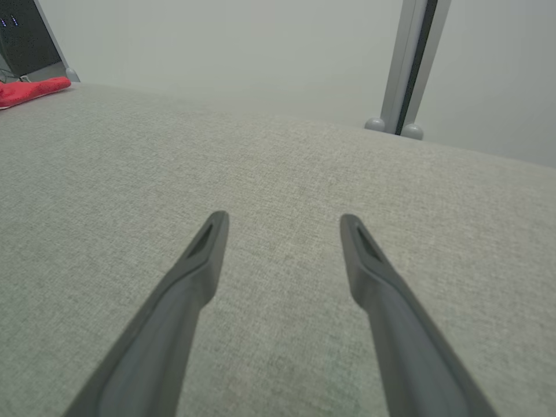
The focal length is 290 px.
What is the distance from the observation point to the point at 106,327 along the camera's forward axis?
0.137 m

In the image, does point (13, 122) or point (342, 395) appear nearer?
point (342, 395)

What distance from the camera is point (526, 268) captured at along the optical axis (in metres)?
0.150

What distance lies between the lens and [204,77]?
26.79 inches

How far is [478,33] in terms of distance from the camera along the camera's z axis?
1.302ft

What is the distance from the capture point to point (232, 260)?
0.161 m

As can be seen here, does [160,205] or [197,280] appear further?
[160,205]

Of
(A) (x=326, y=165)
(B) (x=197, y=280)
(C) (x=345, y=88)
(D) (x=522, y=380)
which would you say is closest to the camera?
(B) (x=197, y=280)

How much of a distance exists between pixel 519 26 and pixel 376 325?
1.697ft

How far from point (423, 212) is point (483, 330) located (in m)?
0.081

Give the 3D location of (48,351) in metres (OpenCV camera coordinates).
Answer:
(-0.106, 0.066, 0.130)

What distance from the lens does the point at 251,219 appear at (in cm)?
18.5

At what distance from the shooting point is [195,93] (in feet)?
2.373

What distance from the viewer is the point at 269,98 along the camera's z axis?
0.632m

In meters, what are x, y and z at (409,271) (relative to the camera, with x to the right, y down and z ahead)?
(0.071, 0.034, 0.151)

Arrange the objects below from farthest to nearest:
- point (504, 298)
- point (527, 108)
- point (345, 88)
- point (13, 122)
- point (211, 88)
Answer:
point (211, 88) → point (345, 88) → point (527, 108) → point (13, 122) → point (504, 298)

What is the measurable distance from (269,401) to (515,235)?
17.3 cm

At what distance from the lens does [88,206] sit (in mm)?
201

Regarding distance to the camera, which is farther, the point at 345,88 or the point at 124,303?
the point at 345,88

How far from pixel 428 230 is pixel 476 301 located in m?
0.050

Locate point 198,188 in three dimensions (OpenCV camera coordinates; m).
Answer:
(-0.059, -0.015, 0.210)

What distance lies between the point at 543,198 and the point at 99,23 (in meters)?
0.975

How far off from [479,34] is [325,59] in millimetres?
246
